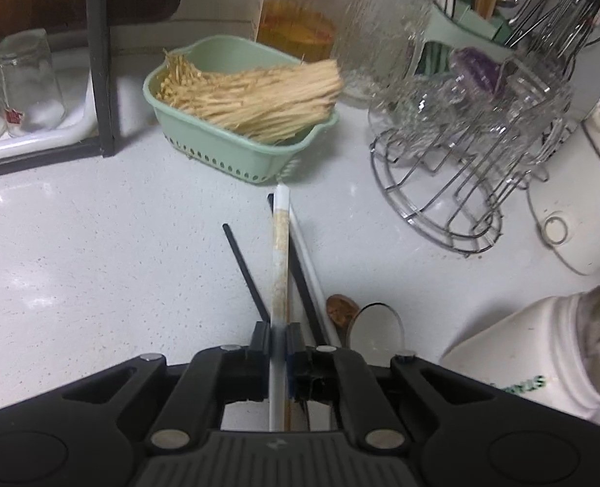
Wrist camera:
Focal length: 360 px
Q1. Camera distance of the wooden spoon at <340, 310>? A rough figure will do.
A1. 25 centimeters

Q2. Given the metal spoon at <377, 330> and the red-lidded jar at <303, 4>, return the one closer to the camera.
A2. the metal spoon

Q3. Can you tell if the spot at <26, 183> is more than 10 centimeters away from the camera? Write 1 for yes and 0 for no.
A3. 1

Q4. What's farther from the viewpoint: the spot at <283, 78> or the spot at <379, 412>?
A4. the spot at <283, 78>

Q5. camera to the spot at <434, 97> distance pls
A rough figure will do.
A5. 29 centimeters

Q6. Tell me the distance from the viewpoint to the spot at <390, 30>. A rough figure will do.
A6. 31 centimeters

